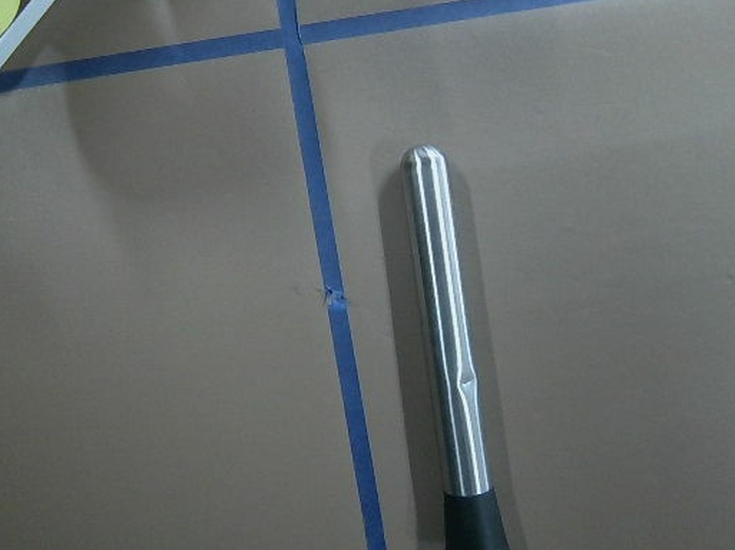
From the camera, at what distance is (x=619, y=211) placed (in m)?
0.35

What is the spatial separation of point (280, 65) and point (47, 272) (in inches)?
6.22

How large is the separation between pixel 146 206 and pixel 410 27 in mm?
163

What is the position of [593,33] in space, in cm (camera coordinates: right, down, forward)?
(11.7, -12.5, 35.1)

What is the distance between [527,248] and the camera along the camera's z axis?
1.151 feet

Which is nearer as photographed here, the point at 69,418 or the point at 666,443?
the point at 69,418

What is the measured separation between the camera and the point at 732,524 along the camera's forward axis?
0.36 m

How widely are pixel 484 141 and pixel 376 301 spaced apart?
100 mm

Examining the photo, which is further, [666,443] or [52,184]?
[666,443]

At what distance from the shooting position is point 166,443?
338 mm

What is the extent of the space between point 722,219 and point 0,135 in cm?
37.5

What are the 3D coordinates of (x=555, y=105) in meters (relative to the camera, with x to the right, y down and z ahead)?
(0.097, -0.088, 0.350)

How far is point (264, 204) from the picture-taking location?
0.34 meters

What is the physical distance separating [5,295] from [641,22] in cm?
35.6

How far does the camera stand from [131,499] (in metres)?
0.34

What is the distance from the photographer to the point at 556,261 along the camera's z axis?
13.87 inches

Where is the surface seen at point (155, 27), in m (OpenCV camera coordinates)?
(-0.107, -0.125, 0.332)

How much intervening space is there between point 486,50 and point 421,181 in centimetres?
7.8

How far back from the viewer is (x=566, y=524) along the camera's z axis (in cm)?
35.7

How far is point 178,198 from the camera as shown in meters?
0.34
